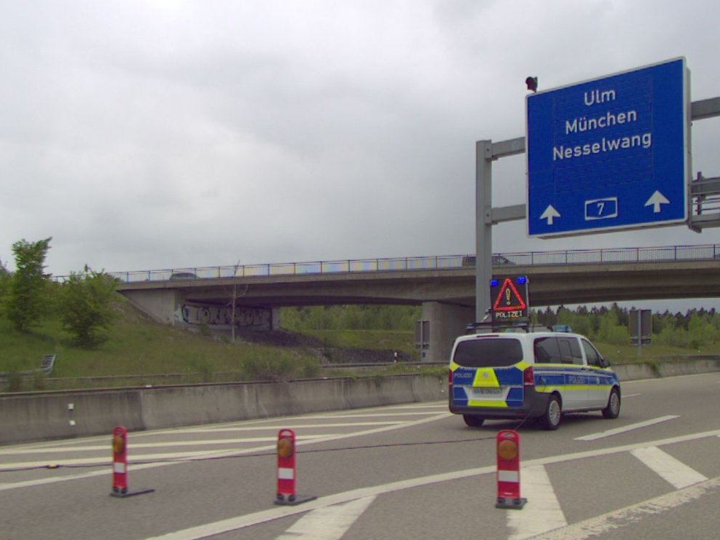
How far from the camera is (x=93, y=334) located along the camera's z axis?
48321 mm

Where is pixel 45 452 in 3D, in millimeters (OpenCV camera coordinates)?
(-5073, 2819, 10998)

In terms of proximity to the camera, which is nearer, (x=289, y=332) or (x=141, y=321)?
(x=141, y=321)

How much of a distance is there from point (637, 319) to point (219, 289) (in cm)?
3745

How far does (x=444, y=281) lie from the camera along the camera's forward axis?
202 feet

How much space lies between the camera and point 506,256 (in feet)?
192

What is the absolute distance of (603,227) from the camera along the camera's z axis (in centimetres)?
2526

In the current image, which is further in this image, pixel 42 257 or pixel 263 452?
pixel 42 257

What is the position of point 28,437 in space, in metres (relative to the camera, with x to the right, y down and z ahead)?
(-6.10, 2.95, 12.51)

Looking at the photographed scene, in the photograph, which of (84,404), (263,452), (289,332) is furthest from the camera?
(289,332)

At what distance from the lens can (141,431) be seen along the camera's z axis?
14.3 metres

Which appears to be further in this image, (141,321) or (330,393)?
(141,321)

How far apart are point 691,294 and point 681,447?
195 feet

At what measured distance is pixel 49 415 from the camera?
13.0m

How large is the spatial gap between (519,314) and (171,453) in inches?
298

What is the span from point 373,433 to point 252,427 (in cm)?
286

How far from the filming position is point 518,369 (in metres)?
13.8

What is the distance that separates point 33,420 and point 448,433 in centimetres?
779

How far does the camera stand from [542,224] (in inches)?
1045

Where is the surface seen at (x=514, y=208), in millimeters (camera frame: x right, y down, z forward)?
(5884, -2242, 28765)

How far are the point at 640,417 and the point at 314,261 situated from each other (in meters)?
47.4

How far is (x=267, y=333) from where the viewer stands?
74.1m

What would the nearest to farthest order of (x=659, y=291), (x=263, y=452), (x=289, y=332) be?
(x=263, y=452)
(x=659, y=291)
(x=289, y=332)
